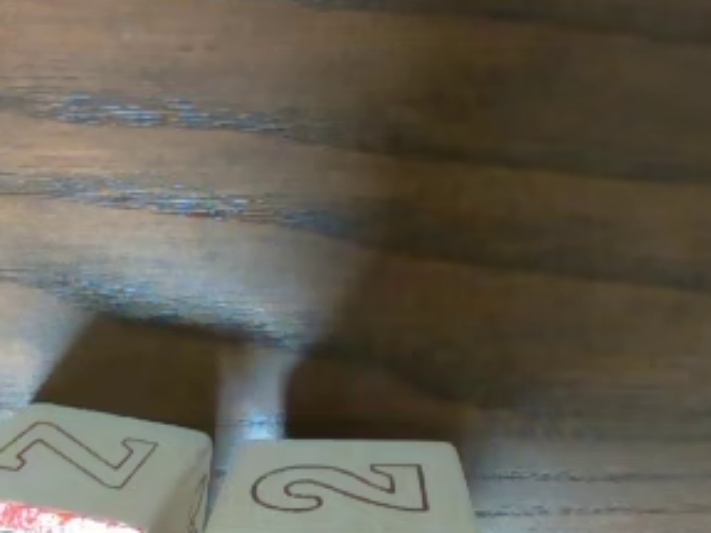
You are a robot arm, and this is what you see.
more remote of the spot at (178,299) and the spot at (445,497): The spot at (178,299).
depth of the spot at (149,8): 4.4 in.
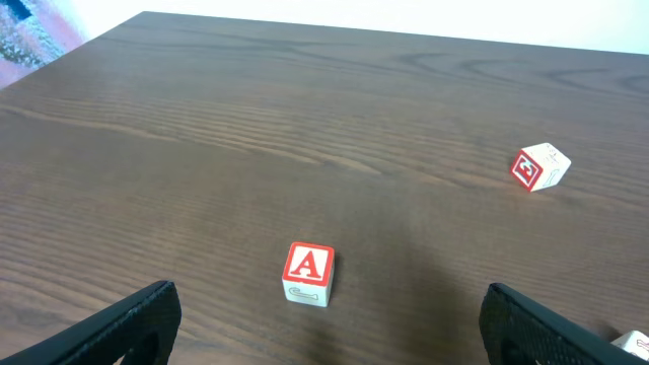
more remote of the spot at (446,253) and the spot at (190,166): The spot at (190,166).
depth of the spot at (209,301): 9.2 in.
